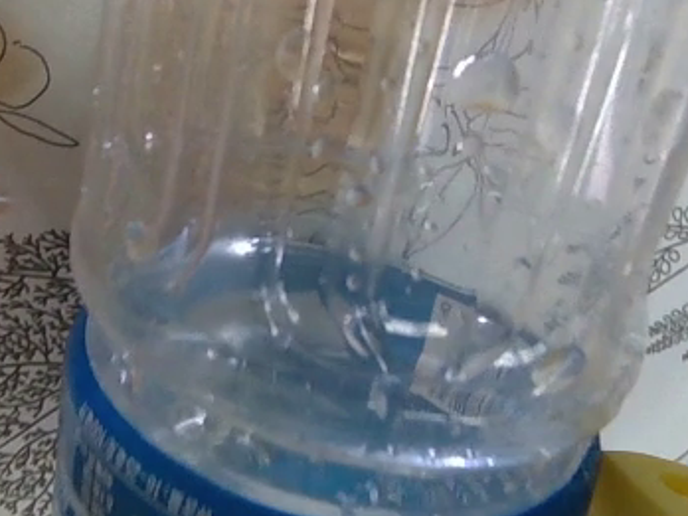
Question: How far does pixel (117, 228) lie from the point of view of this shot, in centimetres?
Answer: The depth is 11 centimetres.

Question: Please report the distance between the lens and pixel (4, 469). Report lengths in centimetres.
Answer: I'd say 13 centimetres.

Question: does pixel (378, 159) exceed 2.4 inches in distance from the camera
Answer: yes

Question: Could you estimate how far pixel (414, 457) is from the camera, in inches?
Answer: Roughly 3 inches from the viewpoint.

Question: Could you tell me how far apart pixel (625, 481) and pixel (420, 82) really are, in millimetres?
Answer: Close to 58 millimetres.

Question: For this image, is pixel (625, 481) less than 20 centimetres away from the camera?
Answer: yes

